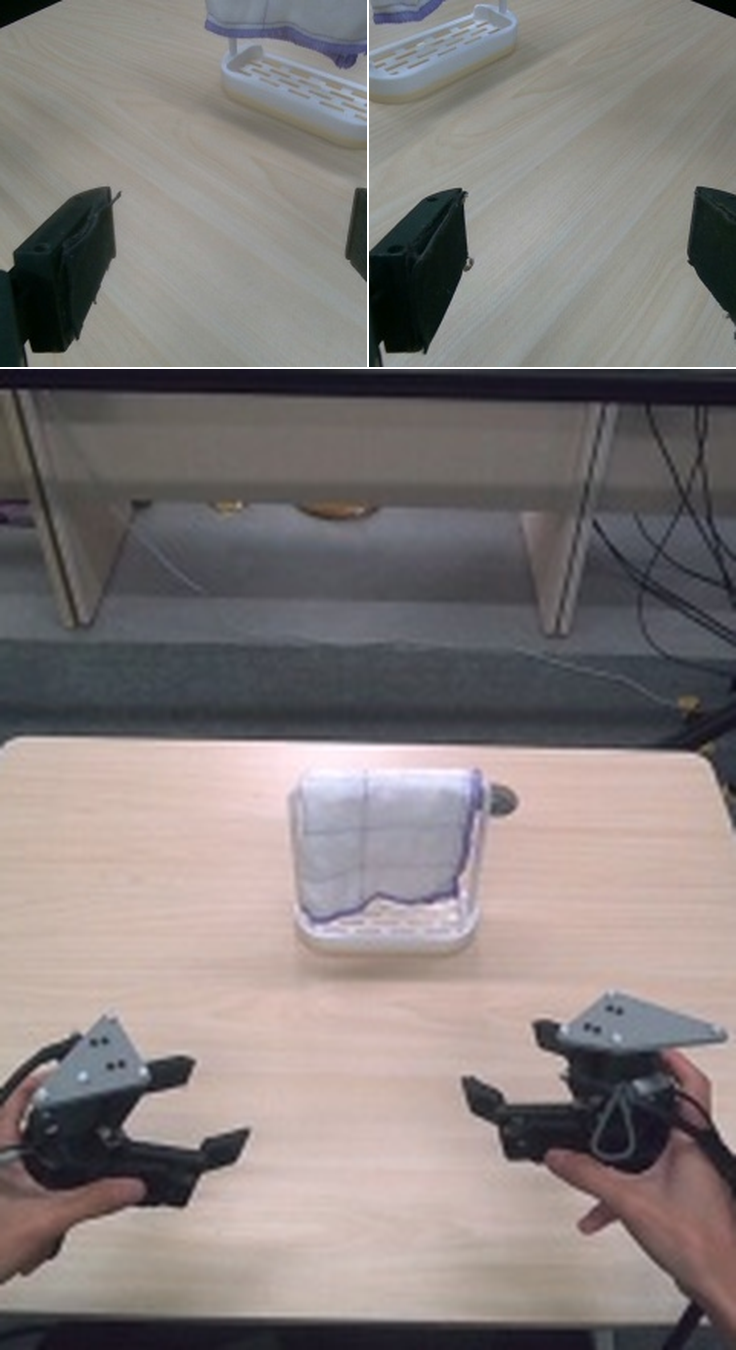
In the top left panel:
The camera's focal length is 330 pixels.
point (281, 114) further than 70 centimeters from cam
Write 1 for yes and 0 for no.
0

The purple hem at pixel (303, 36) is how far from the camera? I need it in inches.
Approximately 9 inches.

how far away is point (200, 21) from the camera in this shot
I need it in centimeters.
Its depth is about 43 centimeters.

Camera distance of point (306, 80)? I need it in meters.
Approximately 0.30 meters.

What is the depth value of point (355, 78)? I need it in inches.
12 inches from the camera.

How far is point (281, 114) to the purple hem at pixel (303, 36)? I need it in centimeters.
roughly 7 centimeters

